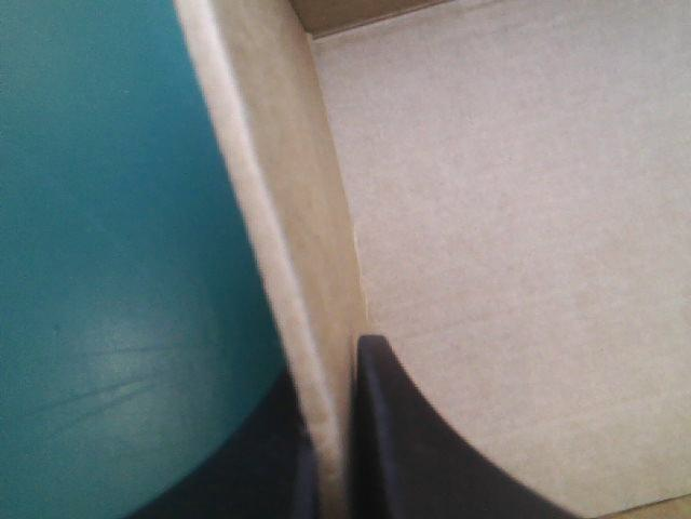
The tray floor near (509, 216) closer than 80mm to the lens?
No

The spot at (370, 151) closer than 90mm to the lens?
No

The spot at (510, 356) closer than 330mm to the lens?
Yes

The spot at (559, 211) closer than 82mm to the lens?
No

The spot at (356, 438) closer than 40mm to the lens?
No

